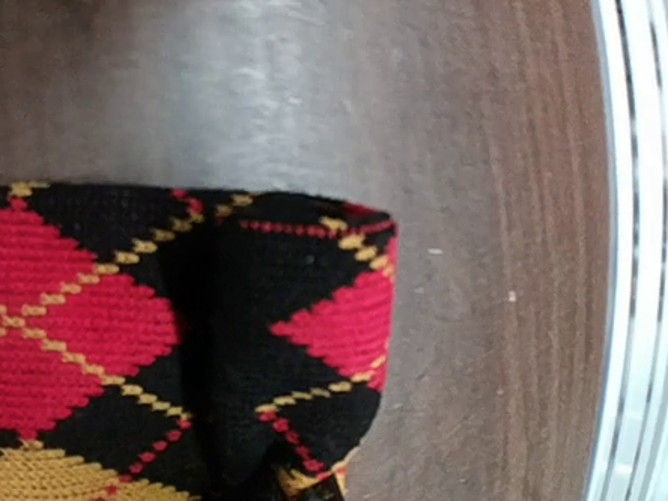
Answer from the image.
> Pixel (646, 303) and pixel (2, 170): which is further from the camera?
Pixel (646, 303) is farther.
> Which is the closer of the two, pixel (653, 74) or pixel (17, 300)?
Going with pixel (17, 300).
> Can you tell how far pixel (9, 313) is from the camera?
Pixel (9, 313) sits about 0.066 m away.
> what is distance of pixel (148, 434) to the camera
0.079 m.
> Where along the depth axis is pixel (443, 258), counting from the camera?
Close to 0.118 m.
